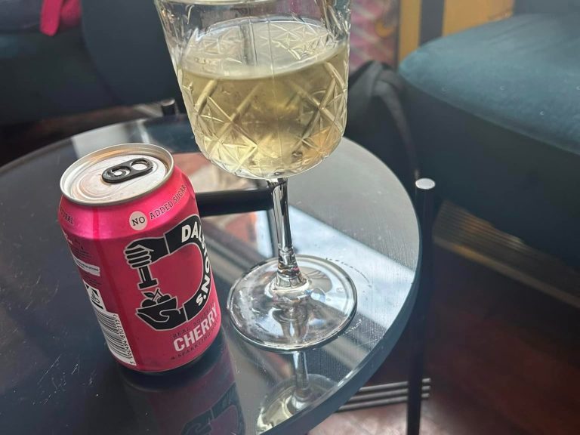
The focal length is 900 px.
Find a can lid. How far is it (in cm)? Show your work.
Pixel: (116, 174)
Endpoints: (60, 188), (172, 160)
Size in pixels = √((172 − 60)² + (188 − 160)²) = 115 px
Actual size ≈ 5.5 cm
Depth = focal length × actual size / size in pixels = 900 × 5.5 / 115 = 43.0 cm
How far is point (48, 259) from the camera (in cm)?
57.2
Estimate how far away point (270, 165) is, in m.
0.446
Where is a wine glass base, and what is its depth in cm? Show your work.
Pixel: (298, 316)
Endpoints: (230, 314), (356, 297)
Size in pixels = √((356 − 230)² + (314 − 297)²) = 127 px
Actual size ≈ 7.2 cm
Depth = focal length × actual size / size in pixels = 900 × 7.2 / 127 = 51.0 cm
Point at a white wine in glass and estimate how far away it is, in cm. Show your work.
Pixel: (266, 95)
Endpoints: (181, 87), (346, 103)
Size in pixels = √((346 − 181)² + (103 − 87)²) = 166 px
Actual size ≈ 8.0 cm
Depth = focal length × actual size / size in pixels = 900 × 8.0 / 166 = 43.4 cm
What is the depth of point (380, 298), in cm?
51.4
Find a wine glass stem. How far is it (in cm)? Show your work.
Pixel: (286, 254)
Endpoints: (279, 178), (291, 300)
Size in pixels = √((291 − 279)² + (300 − 178)²) = 123 px
Actual size ≈ 7.0 cm
Depth = focal length × actual size / size in pixels = 900 × 7.0 / 123 = 51.2 cm
